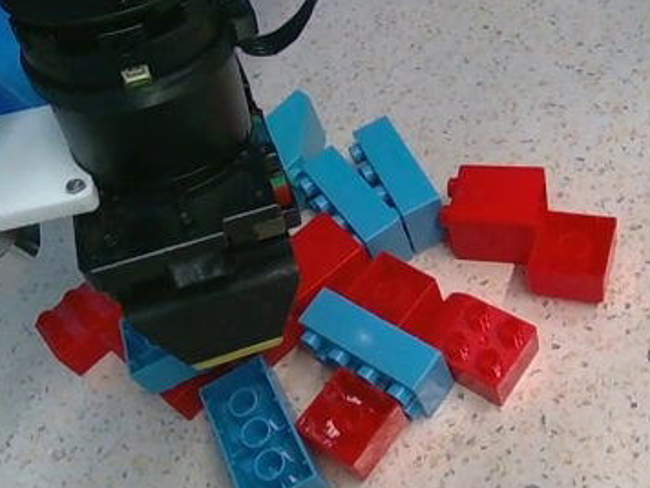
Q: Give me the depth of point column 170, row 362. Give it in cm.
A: about 30.5 cm
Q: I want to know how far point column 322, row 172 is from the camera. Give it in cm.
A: about 35.1 cm
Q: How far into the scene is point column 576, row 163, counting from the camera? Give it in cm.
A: about 34.5 cm
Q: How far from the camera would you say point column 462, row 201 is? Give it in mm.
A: about 314 mm
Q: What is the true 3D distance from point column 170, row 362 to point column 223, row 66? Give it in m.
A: about 0.146 m
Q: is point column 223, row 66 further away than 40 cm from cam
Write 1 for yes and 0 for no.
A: 0
